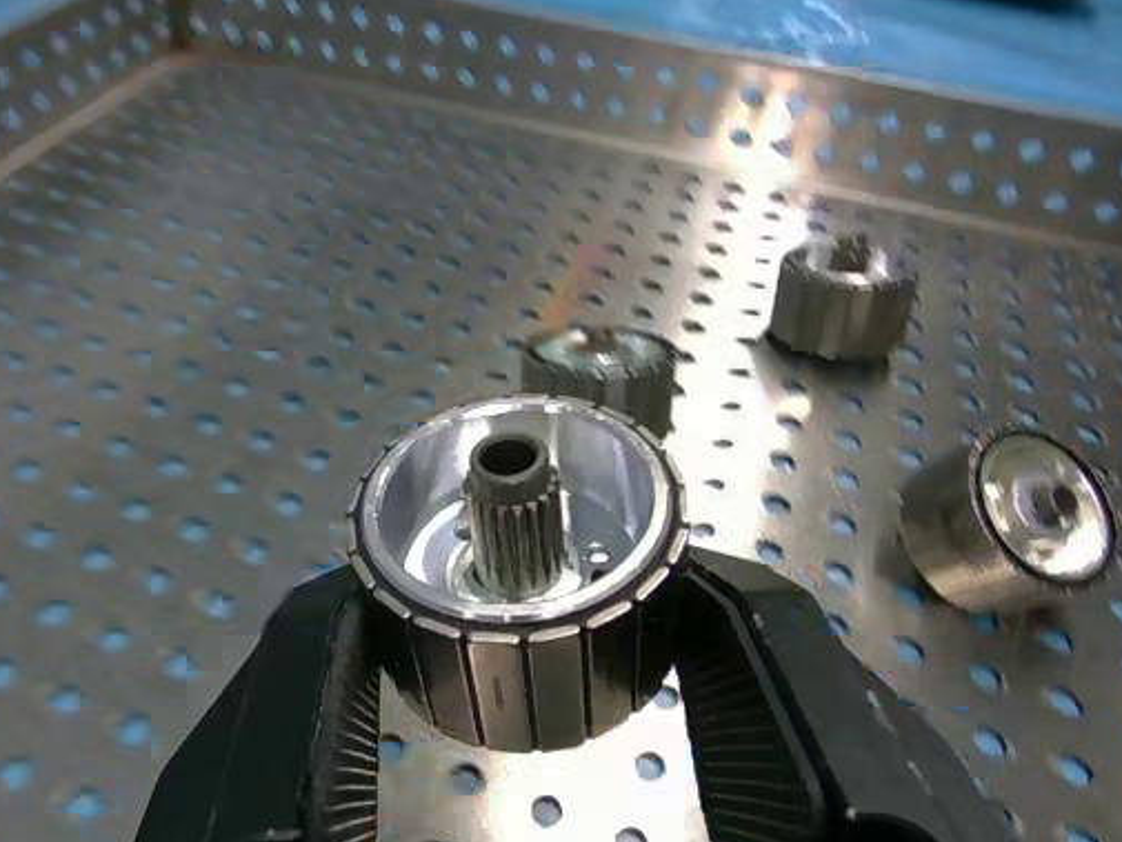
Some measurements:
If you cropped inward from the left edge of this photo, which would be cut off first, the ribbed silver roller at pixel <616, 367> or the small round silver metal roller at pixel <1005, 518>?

the ribbed silver roller

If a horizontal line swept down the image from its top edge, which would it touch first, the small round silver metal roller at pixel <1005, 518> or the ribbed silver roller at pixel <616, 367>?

the ribbed silver roller

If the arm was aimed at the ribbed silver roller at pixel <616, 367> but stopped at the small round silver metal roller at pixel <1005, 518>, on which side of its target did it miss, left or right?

right

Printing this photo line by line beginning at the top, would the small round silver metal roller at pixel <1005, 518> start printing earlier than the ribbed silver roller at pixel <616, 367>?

no

